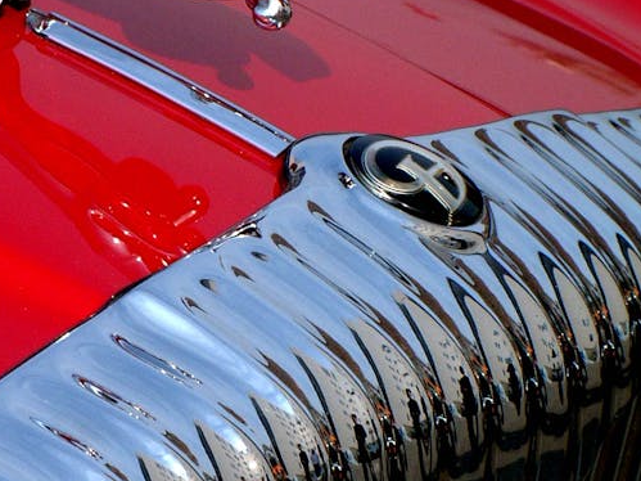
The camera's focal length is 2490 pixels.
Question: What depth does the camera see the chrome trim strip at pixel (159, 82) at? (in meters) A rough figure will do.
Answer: Roughly 0.74 meters.

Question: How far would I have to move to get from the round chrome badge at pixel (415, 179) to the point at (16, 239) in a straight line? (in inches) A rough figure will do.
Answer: Around 5 inches.

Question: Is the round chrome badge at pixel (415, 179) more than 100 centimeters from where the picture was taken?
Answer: no

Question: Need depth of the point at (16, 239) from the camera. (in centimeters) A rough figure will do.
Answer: Approximately 67 centimeters.

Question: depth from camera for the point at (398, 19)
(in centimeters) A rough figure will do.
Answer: It's 84 centimeters away.

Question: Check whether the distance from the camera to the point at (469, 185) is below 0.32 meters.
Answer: no

